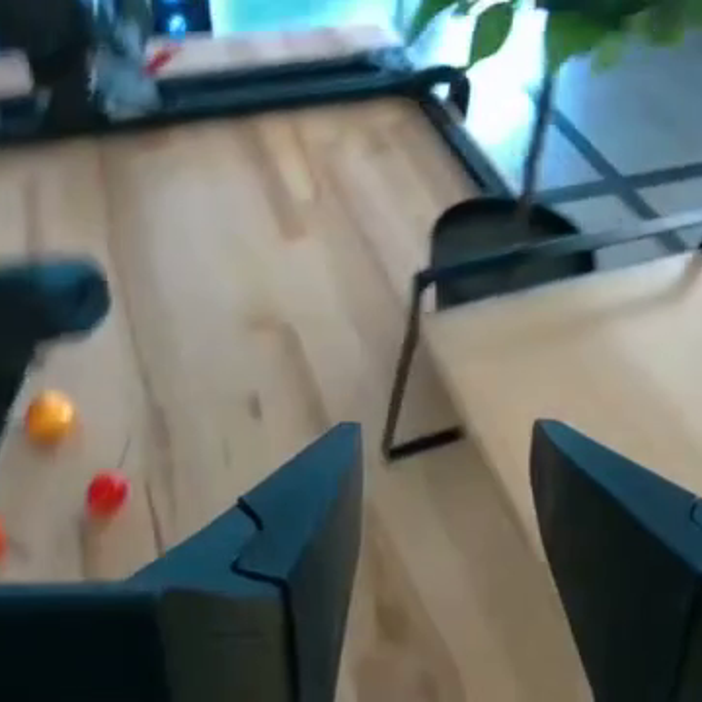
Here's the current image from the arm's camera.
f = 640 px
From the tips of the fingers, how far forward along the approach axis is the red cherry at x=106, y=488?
242 mm along the approach axis.
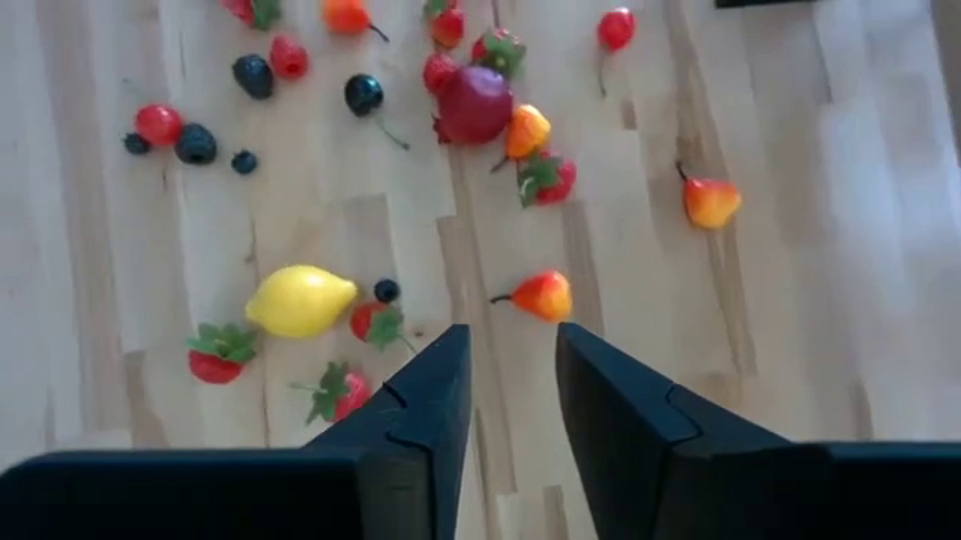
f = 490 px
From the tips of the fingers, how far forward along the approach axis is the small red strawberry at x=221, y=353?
152 mm along the approach axis.
